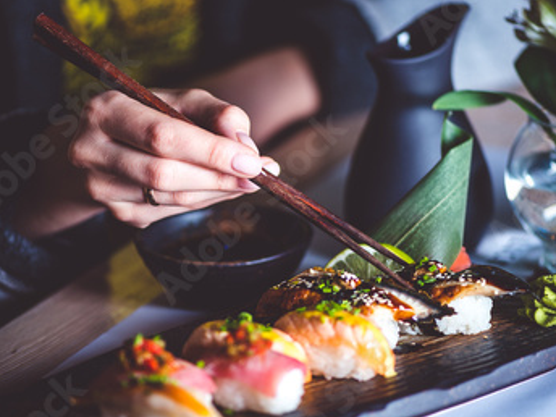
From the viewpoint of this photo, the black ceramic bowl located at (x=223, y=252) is 580 millimeters away.
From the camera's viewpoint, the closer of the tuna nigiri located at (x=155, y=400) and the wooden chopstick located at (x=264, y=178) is the tuna nigiri.
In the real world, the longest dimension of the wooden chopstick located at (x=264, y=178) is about 219 millimeters.
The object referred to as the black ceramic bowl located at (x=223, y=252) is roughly 87 millimeters long.
